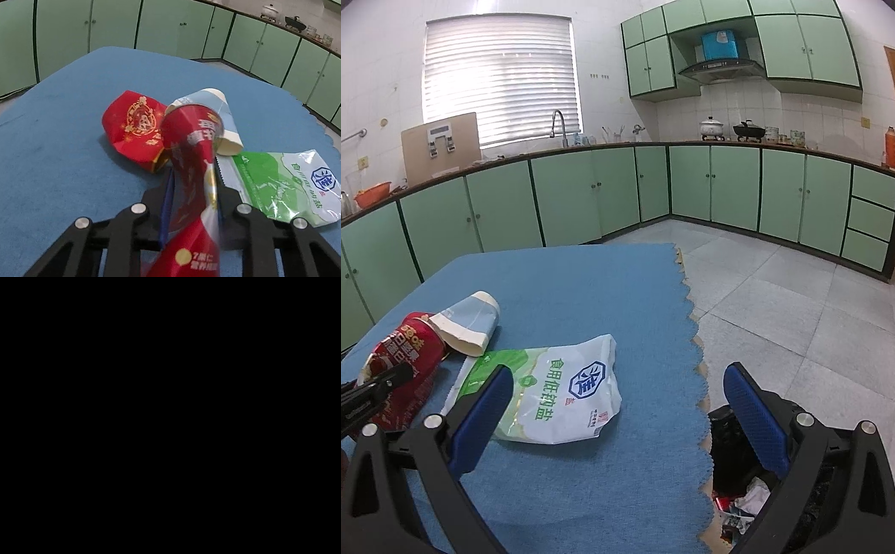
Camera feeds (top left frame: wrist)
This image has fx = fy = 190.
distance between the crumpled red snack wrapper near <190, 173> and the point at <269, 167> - 12.5 centimetres.
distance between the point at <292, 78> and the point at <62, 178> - 226.0 centimetres.
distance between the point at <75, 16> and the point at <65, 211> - 141.9 centimetres.
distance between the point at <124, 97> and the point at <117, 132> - 3.8 centimetres.
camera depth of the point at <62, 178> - 15.6 centimetres.
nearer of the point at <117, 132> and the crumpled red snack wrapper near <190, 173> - The crumpled red snack wrapper near <190, 173>.
